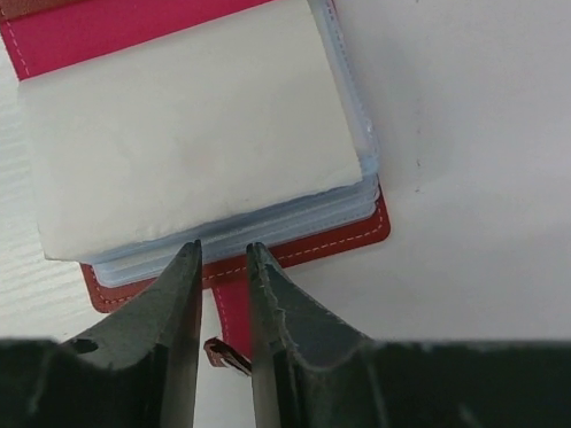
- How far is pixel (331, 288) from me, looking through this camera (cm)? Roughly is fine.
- Close to 17 cm.
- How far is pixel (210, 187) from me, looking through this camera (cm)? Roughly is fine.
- Close to 13 cm.
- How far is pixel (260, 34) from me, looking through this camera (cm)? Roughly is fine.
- Close to 14 cm.
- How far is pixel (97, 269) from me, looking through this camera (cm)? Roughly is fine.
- Close to 16 cm.
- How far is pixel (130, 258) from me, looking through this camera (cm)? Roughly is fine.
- Close to 15 cm.
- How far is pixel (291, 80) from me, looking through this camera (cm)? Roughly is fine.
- Close to 14 cm.
